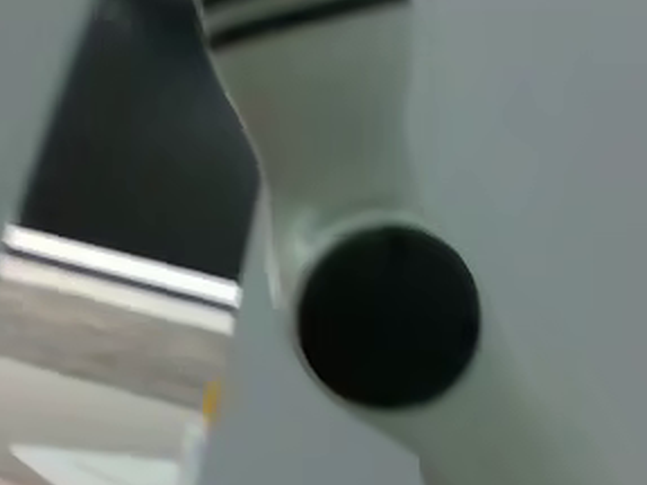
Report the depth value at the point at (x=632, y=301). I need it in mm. About 657 millimeters from the camera.
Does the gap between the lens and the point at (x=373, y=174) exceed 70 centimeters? No
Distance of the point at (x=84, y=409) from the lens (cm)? About 213.2 centimeters from the camera.
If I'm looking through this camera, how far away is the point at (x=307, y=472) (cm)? Estimated at 68.1 centimeters.
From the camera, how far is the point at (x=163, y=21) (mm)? It's 2445 millimeters away.
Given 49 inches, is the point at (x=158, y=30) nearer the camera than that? No
